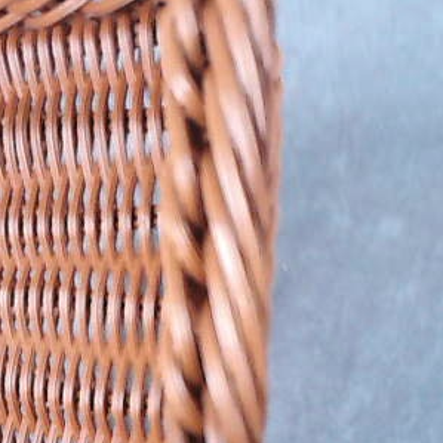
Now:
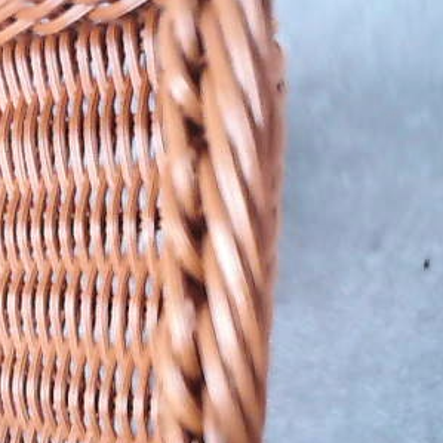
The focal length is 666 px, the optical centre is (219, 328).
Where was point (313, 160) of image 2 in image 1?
hidden
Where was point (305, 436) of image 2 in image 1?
out of view
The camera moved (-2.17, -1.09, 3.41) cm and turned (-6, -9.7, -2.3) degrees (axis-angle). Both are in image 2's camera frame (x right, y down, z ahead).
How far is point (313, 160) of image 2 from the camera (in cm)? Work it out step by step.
Same point in image 1: hidden, so can't triangulate
Depth by eye ≈ 32.7 cm
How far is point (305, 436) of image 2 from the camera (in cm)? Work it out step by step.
Same point in image 1: out of view, so can't triangulate
Depth by eye ≈ 29.9 cm
